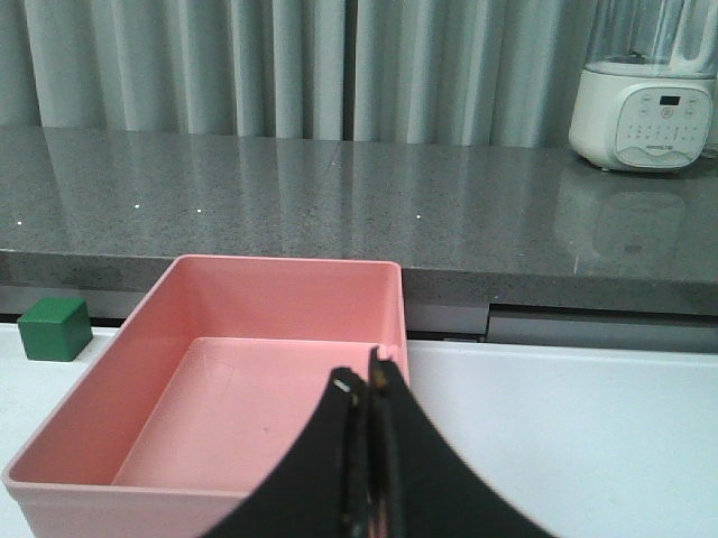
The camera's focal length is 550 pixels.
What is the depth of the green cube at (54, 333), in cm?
58.5
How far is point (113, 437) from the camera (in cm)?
44.0
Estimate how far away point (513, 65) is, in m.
1.156
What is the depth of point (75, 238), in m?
0.652
